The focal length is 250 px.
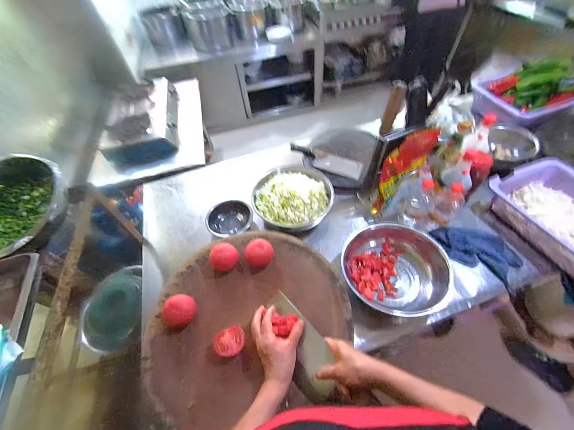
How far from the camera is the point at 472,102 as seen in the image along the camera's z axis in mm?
1103

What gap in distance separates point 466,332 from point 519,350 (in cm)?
21.2

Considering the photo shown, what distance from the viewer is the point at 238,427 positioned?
1.356 feet

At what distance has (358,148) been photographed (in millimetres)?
956

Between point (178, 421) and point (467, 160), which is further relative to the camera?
point (467, 160)

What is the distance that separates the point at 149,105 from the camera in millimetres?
1513

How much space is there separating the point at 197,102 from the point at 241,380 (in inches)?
67.01

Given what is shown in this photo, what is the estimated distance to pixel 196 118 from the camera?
5.227 ft

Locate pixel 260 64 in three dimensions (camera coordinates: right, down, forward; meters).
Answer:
(-0.242, -1.361, 2.292)

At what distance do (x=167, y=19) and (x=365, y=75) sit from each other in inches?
73.20

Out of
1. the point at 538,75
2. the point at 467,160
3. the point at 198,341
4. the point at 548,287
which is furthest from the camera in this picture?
the point at 548,287

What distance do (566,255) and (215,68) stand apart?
2.43 meters

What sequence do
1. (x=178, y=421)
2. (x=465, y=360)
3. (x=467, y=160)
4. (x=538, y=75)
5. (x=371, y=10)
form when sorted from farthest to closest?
(x=371, y=10) → (x=465, y=360) → (x=538, y=75) → (x=467, y=160) → (x=178, y=421)

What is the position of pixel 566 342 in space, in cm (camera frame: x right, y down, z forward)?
(134.4, 61.8, 122.2)

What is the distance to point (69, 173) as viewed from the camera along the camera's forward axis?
135.4 cm

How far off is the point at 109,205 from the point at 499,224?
1.45 m

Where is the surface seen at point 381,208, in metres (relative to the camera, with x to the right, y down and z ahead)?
(0.292, -0.018, 0.787)

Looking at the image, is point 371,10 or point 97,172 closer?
point 97,172

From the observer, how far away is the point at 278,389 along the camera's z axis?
0.46 m

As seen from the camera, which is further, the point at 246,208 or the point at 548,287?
the point at 548,287

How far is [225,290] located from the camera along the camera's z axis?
2.129 ft

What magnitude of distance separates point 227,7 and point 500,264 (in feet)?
7.90

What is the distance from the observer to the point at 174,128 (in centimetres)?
142.1
